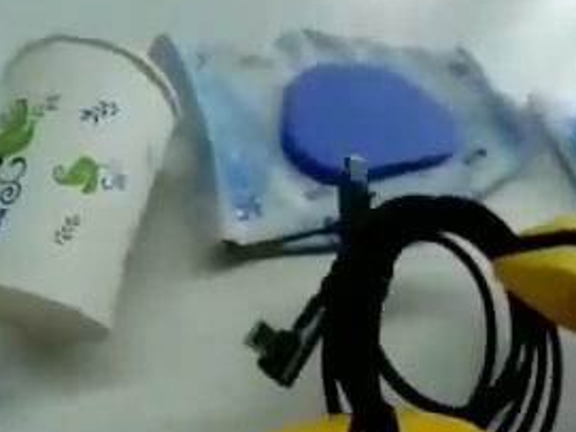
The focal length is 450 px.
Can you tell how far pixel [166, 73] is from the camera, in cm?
18.8 cm
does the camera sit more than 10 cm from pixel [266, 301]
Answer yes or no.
yes
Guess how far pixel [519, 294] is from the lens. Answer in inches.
6.0 in
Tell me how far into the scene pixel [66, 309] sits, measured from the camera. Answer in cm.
10.7 cm
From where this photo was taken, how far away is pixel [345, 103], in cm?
22.7 cm
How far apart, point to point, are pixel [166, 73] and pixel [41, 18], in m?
0.120 m
